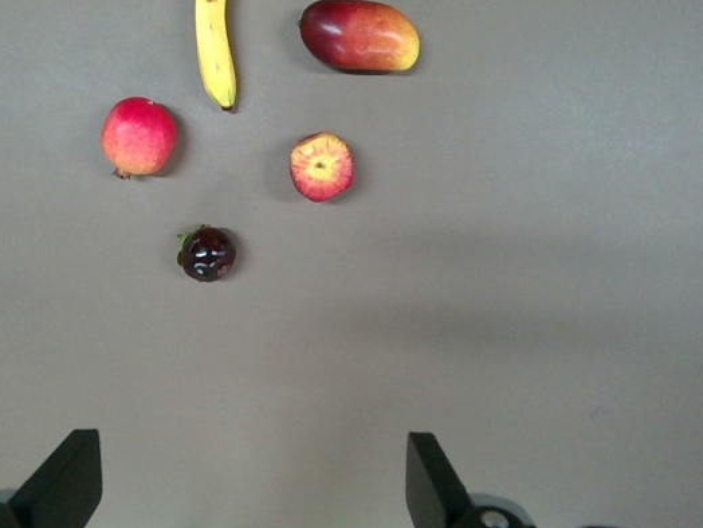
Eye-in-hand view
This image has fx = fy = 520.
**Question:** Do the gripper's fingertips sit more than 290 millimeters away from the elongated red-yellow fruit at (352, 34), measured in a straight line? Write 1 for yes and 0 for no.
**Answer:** 1

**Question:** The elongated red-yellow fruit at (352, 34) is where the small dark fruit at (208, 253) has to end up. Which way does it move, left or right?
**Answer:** Right.

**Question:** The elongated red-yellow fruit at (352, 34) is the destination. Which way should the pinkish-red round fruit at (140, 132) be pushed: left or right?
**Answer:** Right.

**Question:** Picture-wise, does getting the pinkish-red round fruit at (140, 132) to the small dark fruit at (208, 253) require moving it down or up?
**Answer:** Down.

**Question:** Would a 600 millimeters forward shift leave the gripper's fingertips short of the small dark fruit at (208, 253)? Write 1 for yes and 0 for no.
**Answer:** 0

